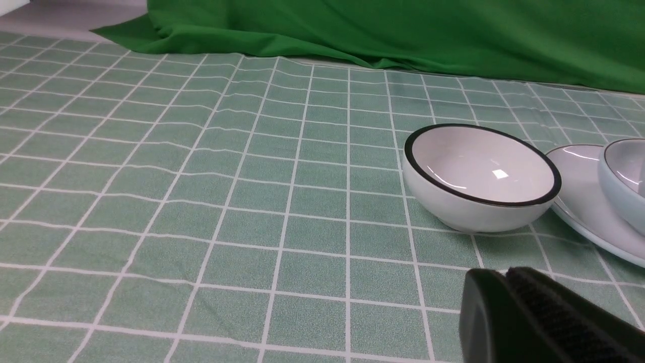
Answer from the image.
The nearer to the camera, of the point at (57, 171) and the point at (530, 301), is the point at (530, 301).
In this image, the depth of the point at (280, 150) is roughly 42.3 centimeters.
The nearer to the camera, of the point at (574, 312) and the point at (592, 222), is the point at (574, 312).
